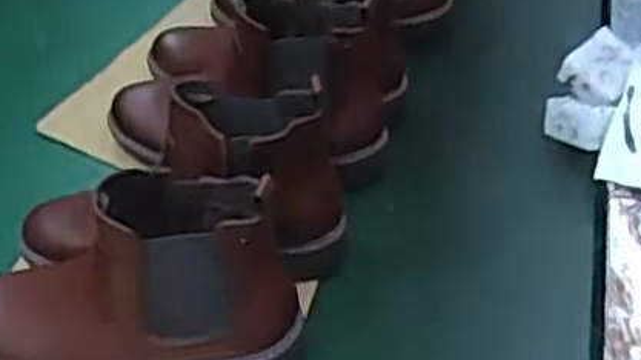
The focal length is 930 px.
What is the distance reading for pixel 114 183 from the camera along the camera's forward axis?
616 mm

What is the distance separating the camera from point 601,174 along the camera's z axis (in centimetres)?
77.2

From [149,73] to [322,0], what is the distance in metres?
0.210

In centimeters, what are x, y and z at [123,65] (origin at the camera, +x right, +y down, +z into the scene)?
(-19.3, -11.3, 92.0)

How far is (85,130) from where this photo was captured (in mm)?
874

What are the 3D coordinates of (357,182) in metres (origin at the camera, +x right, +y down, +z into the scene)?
(0.033, 0.002, 0.837)

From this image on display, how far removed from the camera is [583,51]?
2.657ft

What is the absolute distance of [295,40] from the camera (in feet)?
2.459

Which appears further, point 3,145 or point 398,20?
point 3,145

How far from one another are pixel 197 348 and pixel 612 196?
358mm

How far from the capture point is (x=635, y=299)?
67.5cm

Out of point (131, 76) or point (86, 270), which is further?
point (131, 76)

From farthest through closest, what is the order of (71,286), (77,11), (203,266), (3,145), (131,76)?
(77,11) → (3,145) → (131,76) → (71,286) → (203,266)

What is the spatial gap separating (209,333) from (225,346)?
14mm

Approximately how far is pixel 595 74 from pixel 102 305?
17.91 inches

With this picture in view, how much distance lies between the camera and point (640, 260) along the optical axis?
2.297ft

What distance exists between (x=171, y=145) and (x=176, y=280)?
115 mm

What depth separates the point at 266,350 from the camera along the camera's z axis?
64.5cm

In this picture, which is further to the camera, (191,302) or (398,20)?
(398,20)

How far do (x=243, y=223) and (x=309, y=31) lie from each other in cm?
23.3

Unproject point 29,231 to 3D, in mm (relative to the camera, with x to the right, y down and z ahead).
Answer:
(-233, 41, 755)

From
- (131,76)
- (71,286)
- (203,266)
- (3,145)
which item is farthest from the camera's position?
(3,145)

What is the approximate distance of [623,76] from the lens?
0.796 metres
